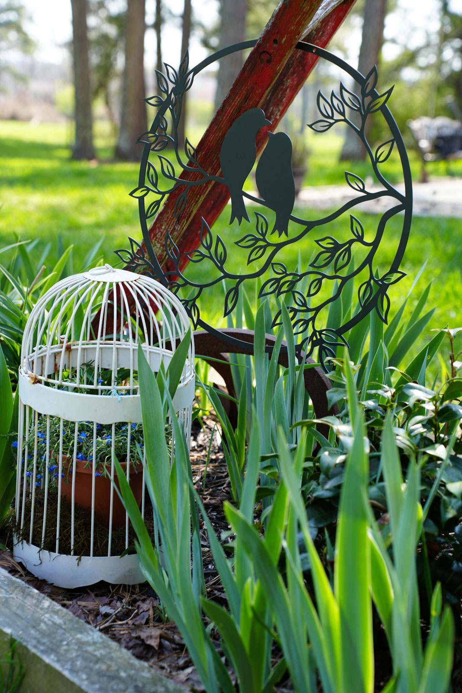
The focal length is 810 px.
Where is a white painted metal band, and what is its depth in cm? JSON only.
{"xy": [92, 403], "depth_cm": 99.9}
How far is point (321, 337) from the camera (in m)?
1.248
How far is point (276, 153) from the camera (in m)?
1.151
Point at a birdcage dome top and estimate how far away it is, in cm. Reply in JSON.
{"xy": [100, 339], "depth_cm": 110.3}
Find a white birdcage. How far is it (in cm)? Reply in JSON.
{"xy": [88, 420], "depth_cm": 100.6}
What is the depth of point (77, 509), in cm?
109.6
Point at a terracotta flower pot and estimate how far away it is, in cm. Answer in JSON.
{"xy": [99, 490], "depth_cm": 107.7}
